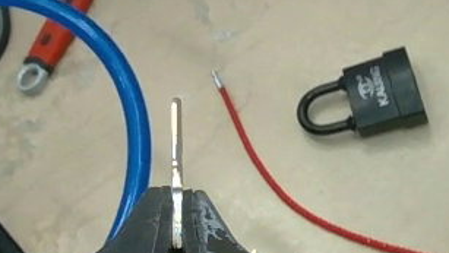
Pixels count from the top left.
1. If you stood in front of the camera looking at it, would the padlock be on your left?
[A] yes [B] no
A
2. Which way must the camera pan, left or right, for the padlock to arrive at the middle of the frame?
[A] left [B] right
B
